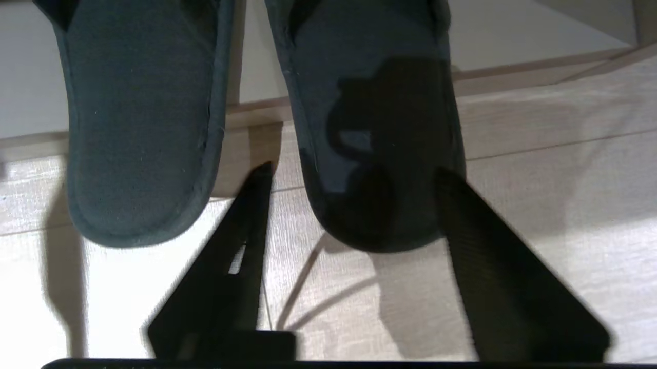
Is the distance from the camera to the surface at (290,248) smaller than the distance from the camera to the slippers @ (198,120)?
no
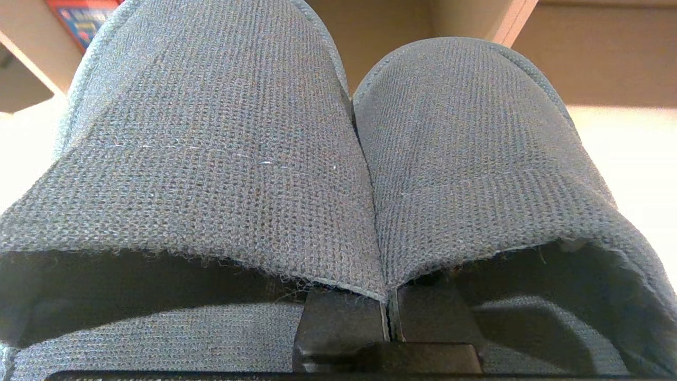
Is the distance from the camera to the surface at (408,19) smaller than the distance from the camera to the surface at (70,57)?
no
